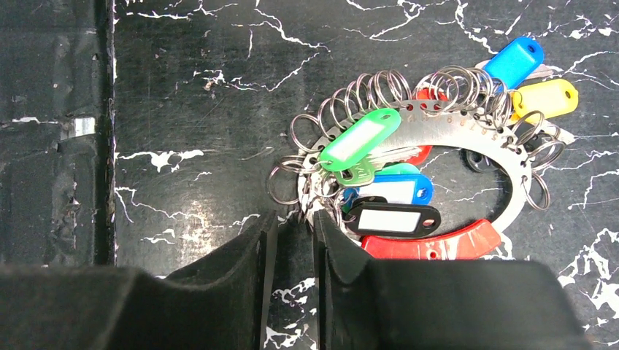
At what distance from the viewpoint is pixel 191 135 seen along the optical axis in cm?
16.7

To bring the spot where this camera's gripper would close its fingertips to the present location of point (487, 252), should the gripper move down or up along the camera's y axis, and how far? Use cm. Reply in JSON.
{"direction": "down", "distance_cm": 2.3}

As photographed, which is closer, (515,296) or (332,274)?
(515,296)

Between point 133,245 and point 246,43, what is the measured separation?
12.3 centimetres

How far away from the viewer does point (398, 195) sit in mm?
164

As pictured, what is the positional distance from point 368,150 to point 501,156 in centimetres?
8.4

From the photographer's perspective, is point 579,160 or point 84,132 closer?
point 84,132

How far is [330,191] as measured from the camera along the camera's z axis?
163 mm

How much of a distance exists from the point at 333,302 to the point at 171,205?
0.12m

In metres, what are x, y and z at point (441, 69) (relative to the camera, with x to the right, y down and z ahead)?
(0.078, -0.065, 0.187)

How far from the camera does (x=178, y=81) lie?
17.0cm

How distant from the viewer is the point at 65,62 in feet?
0.54

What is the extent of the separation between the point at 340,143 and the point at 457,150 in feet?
0.24

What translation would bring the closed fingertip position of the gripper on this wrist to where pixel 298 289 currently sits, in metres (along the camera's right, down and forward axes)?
(0.002, 0.040, 0.015)

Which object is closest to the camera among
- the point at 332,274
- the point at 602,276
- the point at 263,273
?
the point at 332,274

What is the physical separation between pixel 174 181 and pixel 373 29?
0.14 meters

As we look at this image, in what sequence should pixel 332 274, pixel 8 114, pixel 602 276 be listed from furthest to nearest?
1. pixel 602 276
2. pixel 8 114
3. pixel 332 274

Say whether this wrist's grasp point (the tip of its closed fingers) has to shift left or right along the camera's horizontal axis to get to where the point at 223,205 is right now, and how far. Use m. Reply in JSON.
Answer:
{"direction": "left", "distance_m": 0.037}

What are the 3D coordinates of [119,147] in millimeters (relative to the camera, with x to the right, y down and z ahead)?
(-99, -16, 163)

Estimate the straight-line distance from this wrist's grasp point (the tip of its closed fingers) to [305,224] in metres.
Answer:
0.02

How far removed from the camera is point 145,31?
0.17m

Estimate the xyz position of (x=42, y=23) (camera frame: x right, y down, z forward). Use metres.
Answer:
(-0.142, -0.082, 0.167)

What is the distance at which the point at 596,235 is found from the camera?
189mm

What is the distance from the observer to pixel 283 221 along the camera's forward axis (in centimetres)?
16.8

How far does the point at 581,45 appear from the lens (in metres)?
0.20

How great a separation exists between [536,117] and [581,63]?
0.06m

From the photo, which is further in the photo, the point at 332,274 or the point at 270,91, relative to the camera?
the point at 270,91
